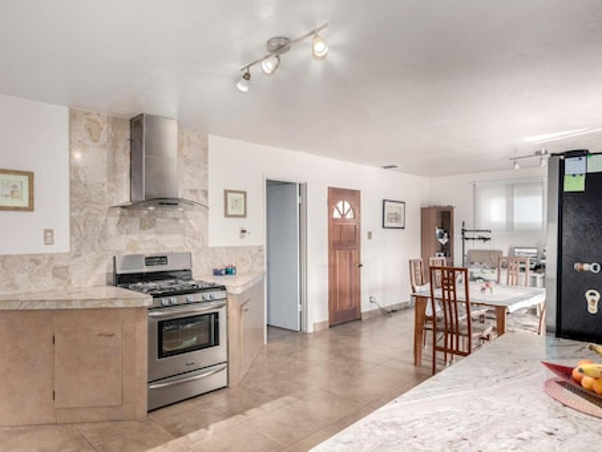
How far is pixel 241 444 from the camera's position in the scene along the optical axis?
8.00 feet

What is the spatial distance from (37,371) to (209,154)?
2.51 metres

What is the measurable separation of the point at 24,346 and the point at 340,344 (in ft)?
10.7

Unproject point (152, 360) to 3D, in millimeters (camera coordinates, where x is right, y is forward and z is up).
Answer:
(-1107, 2822, -1000)

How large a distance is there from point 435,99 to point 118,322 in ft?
9.46

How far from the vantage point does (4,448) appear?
2.24 meters

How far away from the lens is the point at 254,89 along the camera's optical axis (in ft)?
9.46

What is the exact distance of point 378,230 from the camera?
657 cm

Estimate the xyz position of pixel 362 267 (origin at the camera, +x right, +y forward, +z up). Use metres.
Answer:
(0.89, 6.16, -0.64)

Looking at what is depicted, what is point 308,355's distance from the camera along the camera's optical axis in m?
4.26

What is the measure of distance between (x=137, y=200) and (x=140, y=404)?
1637 millimetres

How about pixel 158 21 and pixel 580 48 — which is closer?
pixel 158 21

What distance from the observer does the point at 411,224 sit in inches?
293

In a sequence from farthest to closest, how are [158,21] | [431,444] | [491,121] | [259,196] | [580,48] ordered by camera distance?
[259,196]
[491,121]
[580,48]
[158,21]
[431,444]

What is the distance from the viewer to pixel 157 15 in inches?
72.9

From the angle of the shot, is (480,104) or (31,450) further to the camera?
(480,104)

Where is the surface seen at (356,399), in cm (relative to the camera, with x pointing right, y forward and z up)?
(42, 318, -137)

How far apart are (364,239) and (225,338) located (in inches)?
135

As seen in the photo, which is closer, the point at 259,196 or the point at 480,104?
the point at 480,104

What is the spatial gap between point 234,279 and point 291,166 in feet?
6.18

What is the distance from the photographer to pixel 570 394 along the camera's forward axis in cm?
122

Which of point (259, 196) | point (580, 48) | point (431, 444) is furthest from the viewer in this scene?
point (259, 196)

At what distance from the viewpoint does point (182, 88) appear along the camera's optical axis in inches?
110
